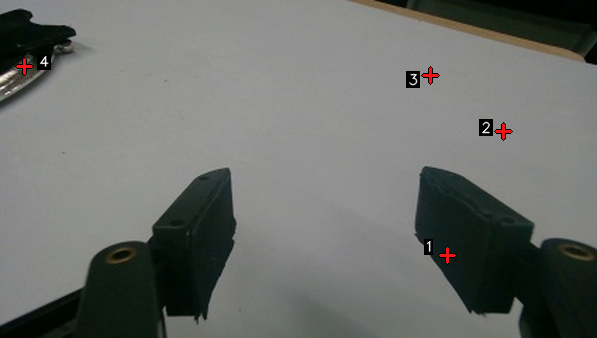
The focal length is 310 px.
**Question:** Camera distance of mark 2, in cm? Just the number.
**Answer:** 23.6

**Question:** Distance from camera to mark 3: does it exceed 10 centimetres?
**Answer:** yes

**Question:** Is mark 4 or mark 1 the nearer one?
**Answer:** mark 1

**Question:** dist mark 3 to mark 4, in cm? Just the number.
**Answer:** 32.9

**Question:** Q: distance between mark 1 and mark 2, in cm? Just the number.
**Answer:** 20.1

